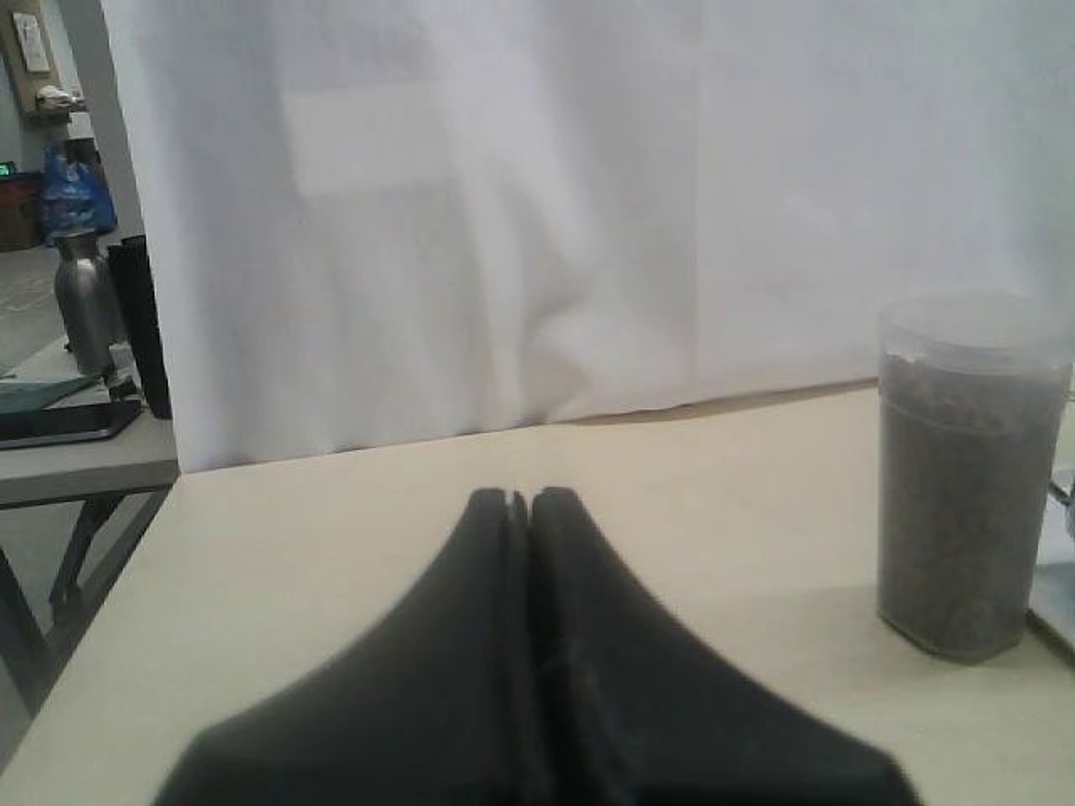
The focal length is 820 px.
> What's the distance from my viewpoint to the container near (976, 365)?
About 37.7 cm.
